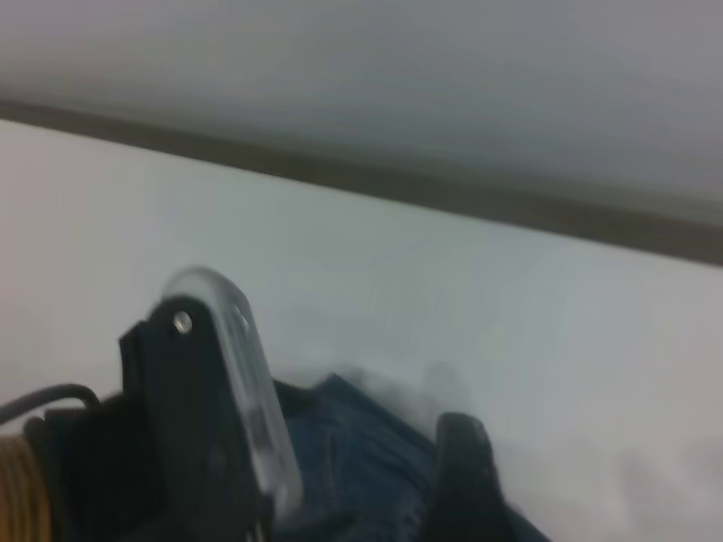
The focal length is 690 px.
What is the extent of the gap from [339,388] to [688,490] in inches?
9.88

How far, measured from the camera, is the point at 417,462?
478 millimetres

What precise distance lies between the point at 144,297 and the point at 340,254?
19.5 centimetres

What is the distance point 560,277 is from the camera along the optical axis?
0.535 m

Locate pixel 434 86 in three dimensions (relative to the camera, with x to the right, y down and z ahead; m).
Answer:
(0.063, -0.156, 0.557)

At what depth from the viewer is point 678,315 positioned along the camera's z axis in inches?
19.67

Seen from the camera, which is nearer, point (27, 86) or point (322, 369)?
point (322, 369)

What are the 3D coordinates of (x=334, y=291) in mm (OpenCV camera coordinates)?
(-19, 11, 590)

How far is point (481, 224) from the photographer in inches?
22.41

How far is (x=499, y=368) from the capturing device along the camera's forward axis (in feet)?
1.729

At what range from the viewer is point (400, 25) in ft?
1.639

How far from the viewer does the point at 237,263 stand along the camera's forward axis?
24.77 inches

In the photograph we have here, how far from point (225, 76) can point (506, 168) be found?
275mm

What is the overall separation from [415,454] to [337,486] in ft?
0.201

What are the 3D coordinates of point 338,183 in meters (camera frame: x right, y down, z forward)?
(-0.019, -0.097, 0.699)

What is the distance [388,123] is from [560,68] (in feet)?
0.587

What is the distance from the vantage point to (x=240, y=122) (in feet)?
2.365

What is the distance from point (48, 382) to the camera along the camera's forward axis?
64.8 centimetres

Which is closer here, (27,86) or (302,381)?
(302,381)

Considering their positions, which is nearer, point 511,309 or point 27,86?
point 511,309

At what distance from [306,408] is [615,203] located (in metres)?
0.321
